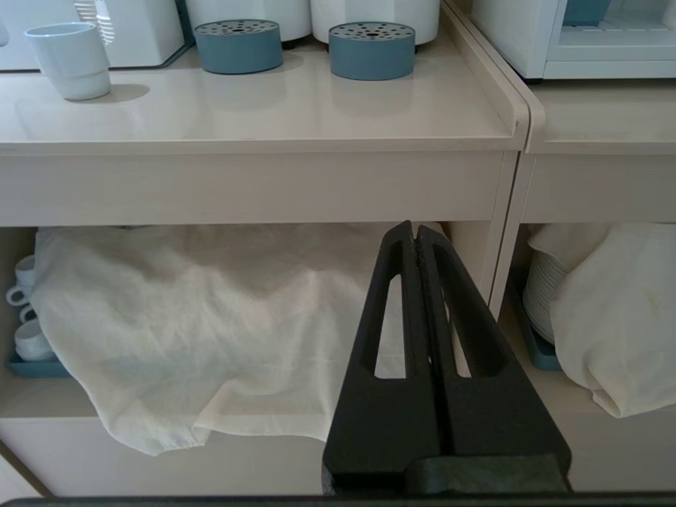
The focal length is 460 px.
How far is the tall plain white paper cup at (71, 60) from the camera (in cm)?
50.9
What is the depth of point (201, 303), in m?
0.740
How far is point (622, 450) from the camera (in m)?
0.851
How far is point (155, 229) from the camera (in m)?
0.814
